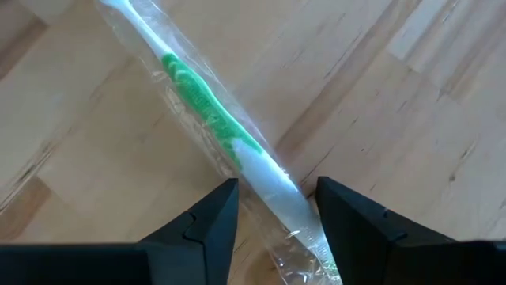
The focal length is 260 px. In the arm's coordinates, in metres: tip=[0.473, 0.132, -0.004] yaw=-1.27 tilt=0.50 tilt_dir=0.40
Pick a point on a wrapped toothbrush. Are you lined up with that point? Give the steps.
Wrapped toothbrush: pixel (225, 146)
Spot straight below the gripper: (282, 185)
Offset right in the picture: about -0.023 m
Offset up in the picture: about 0.014 m
Picture right, in the arm's axes = (cos(yaw), sin(yaw)) = (cos(-1.27), sin(-1.27)) = (0.296, -0.955)
Picture up, in the arm's axes = (-sin(yaw), cos(yaw)) = (0.955, 0.296)
Move = offset right * picture right + offset up * picture up = -0.023 * (0.296, -0.955) + 0.014 * (0.955, 0.296) = (0.007, 0.026) m
Goal = tip + move = (0.473, 0.132) + (0.007, 0.026) = (0.480, 0.158) m
Length of the move = sqrt(0.007^2 + 0.026^2) = 0.027 m
Lined up (within 0.02 m)? 0.027 >= 0.02, so no
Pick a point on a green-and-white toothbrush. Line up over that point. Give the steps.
Green-and-white toothbrush: pixel (209, 112)
Spot straight below the gripper: (282, 185)
Offset right in the picture: about -0.027 m
Offset up in the picture: about 0.026 m
Picture right, in the arm's axes = (cos(yaw), sin(yaw)) = (cos(-1.27), sin(-1.27)) = (0.296, -0.955)
Picture up, in the arm's axes = (-sin(yaw), cos(yaw)) = (0.955, 0.296)
Move = offset right * picture right + offset up * picture up = -0.027 * (0.296, -0.955) + 0.026 * (0.955, 0.296) = (0.017, 0.033) m
Goal = tip + move = (0.473, 0.132) + (0.017, 0.033) = (0.490, 0.165) m
Length of the move = sqrt(0.017^2 + 0.033^2) = 0.037 m
Lined up before moving (within 0.02 m)? 0.037 >= 0.02, so no
